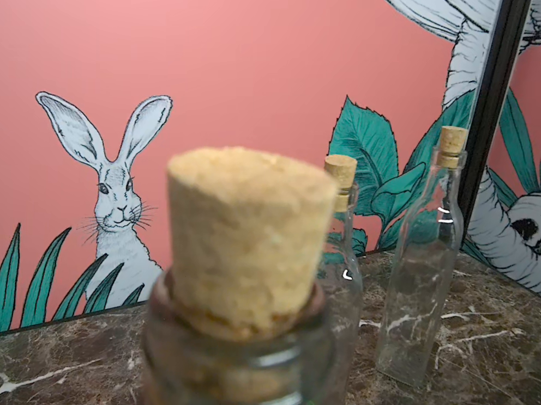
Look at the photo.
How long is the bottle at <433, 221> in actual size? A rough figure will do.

0.27 metres

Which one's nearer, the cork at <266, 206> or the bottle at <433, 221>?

the cork

